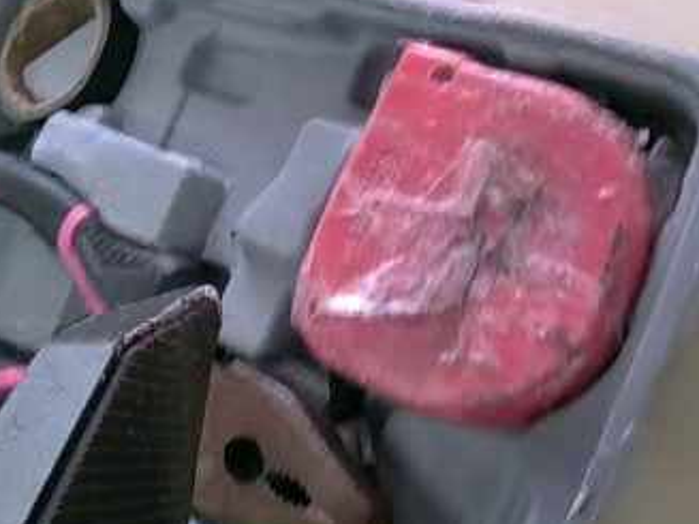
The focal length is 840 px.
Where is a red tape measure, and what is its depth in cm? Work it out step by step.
Position in the image: (471, 257)
Edges: (420, 411), (542, 80)
Size in pixels = sqrt((542 - 420)^2 + (411 - 80)^2) = 353 px
Real size: about 5.4 cm
Distance = focal length * real size / size in pixels = 840 * 5.4 / 353 = 12.8 cm
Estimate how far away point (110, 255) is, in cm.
17.7
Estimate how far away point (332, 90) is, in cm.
16.6
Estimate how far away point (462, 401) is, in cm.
12.2
